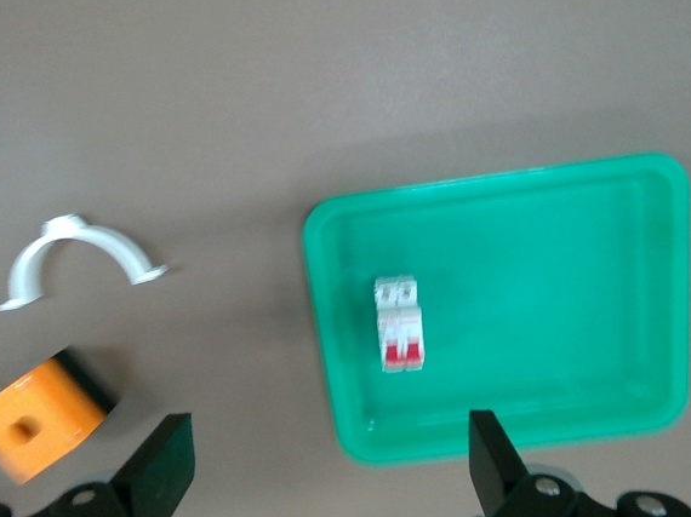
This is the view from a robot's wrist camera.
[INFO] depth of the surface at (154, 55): 40.3 cm
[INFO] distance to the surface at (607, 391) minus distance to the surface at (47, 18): 6.0 cm
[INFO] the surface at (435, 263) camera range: 43.6 cm
